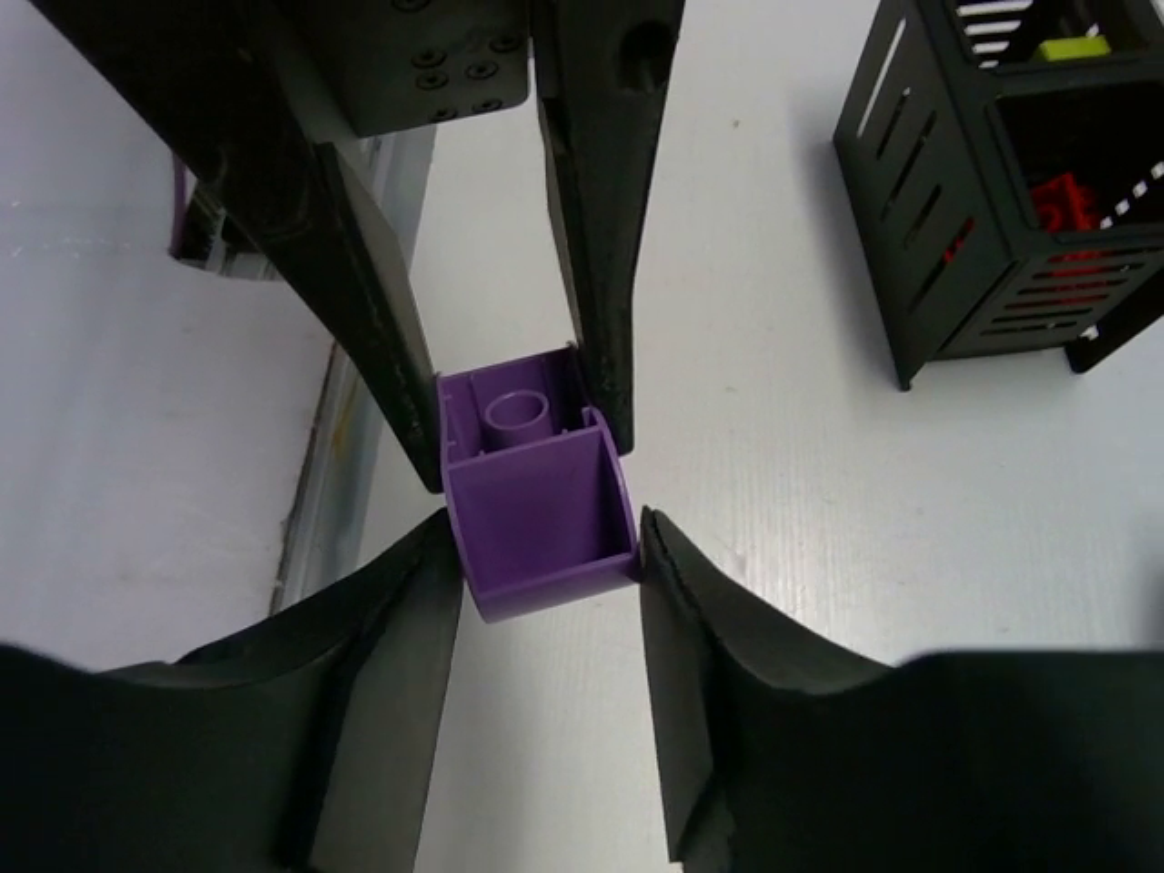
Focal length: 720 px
**Question:** What's the purple lego's width in m?
**Answer:** 0.033 m

